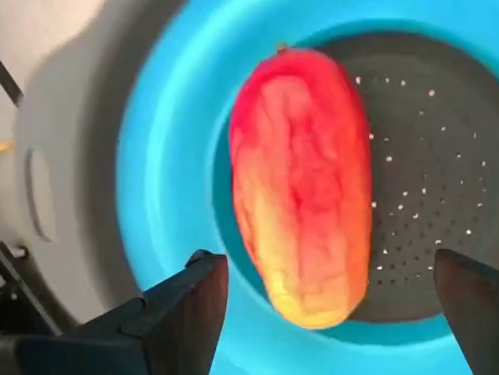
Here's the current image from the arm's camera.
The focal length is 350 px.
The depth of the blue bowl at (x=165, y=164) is 14cm.
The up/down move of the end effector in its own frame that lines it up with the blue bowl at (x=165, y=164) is 2cm up.
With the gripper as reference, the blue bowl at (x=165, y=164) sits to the left.
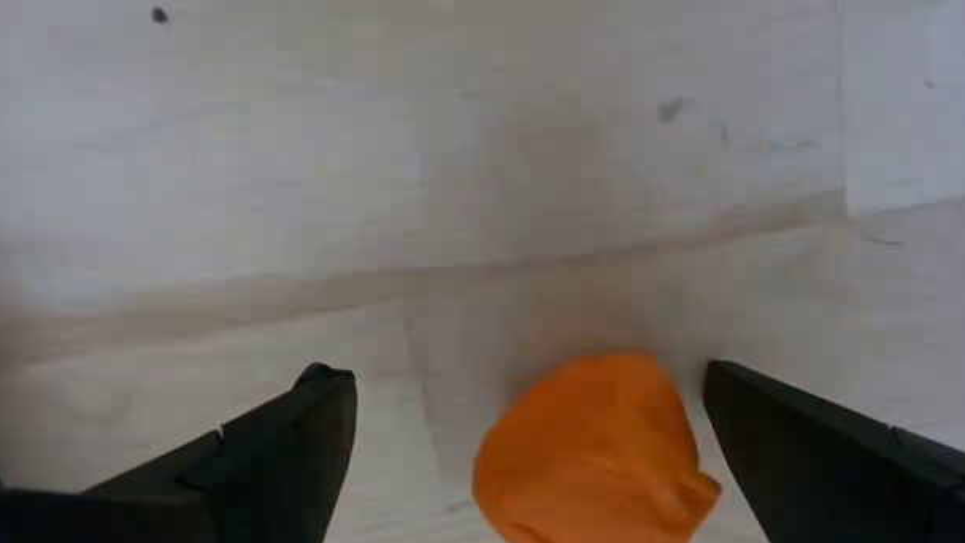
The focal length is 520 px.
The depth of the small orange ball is 9cm.
